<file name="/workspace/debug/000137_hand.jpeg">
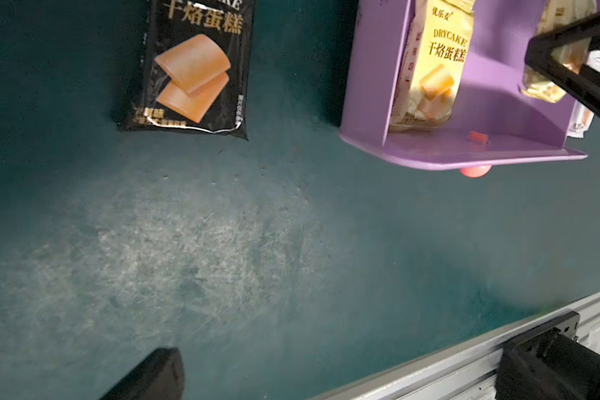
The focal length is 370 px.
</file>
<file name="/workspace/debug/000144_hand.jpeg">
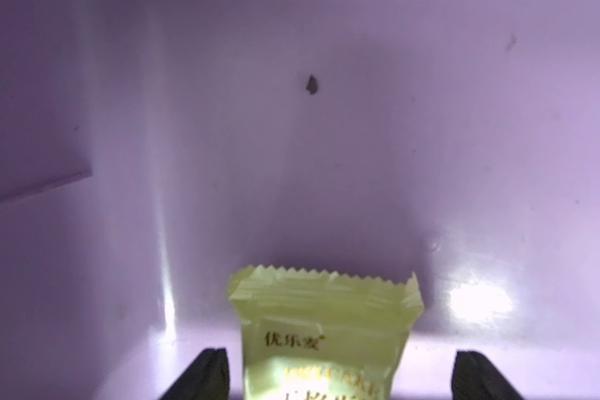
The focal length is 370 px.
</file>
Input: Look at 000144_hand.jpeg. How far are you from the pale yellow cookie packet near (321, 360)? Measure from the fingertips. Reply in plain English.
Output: Straight-line range from the fingertips to the pale yellow cookie packet near (321, 360): 8mm.
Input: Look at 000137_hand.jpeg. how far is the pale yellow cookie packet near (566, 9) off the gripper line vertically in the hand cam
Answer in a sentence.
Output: Seen from the wrist camera, the pale yellow cookie packet near (566, 9) sits off the gripper axis vertically, at 70mm up.
